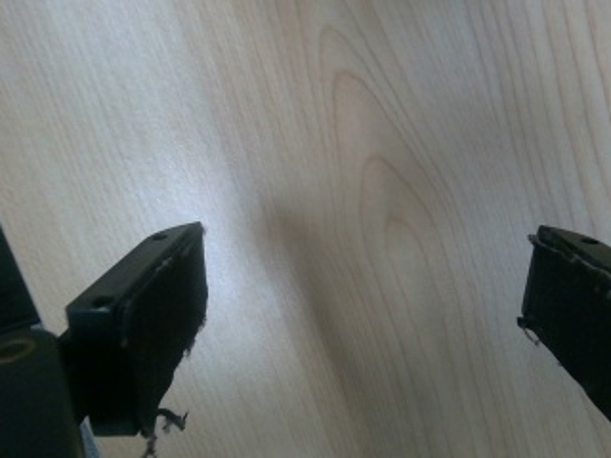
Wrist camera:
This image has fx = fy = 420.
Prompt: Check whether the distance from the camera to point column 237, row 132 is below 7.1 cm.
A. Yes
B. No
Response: B. No

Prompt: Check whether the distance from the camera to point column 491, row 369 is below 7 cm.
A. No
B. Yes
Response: A. No

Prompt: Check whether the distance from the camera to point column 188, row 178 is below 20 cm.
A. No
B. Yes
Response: B. Yes

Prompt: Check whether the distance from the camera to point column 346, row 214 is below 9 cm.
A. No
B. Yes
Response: A. No

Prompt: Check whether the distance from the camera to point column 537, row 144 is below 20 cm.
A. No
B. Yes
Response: B. Yes

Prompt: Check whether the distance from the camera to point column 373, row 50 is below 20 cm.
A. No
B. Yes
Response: B. Yes

